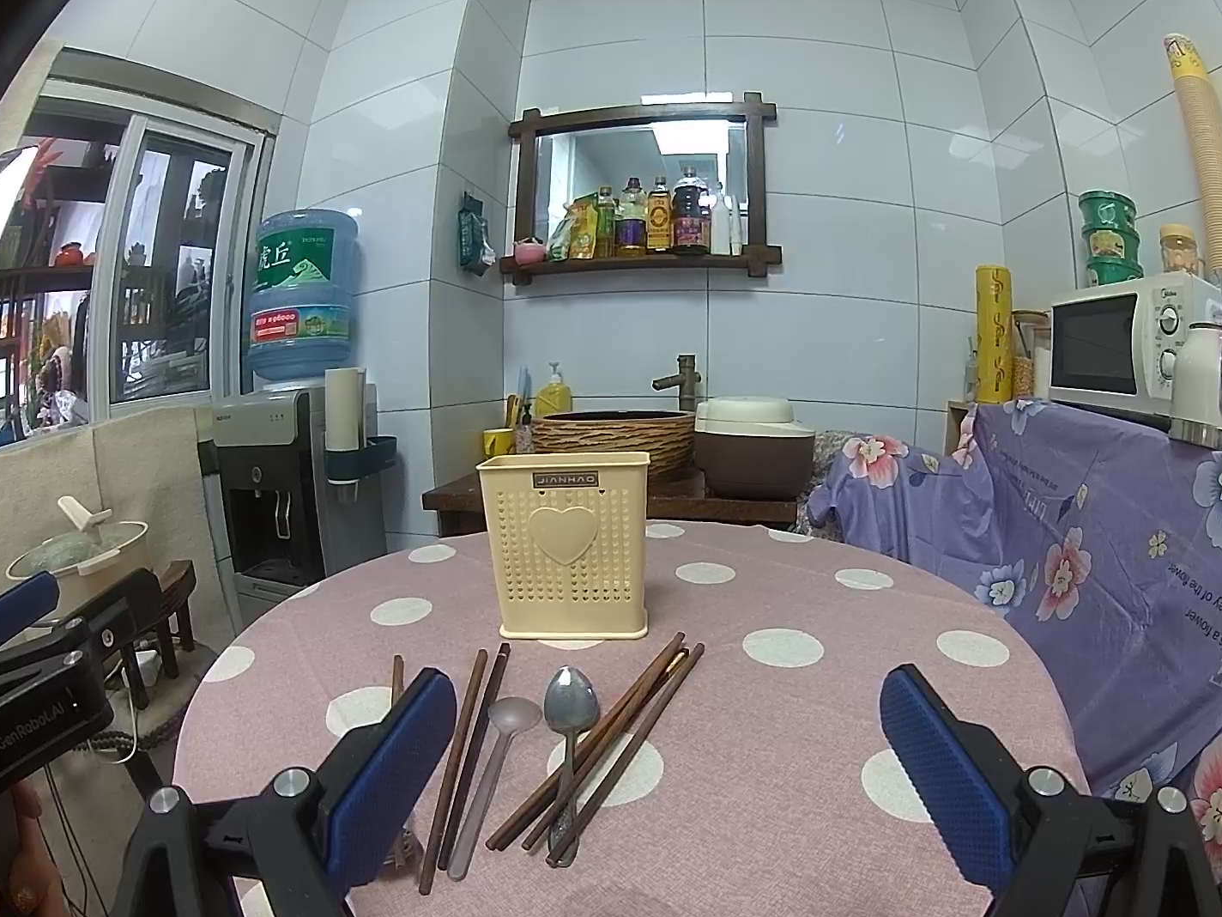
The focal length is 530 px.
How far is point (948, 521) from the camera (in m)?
0.933
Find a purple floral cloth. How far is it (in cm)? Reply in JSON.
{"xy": [1064, 505], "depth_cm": 72.8}
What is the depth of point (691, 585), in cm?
58.0
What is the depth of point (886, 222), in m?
1.221
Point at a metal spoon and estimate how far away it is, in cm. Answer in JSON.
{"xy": [511, 714], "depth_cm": 33.6}
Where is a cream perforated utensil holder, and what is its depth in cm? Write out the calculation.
Pixel: (564, 517)
Endpoints: (490, 545), (643, 545)
Span in pixels = 643 - 490 = 153 px
Physical span: about 13.0 cm
Distance = focal length * physical span / span in pixels = 530 * 13.0 / 153 = 45.0 cm
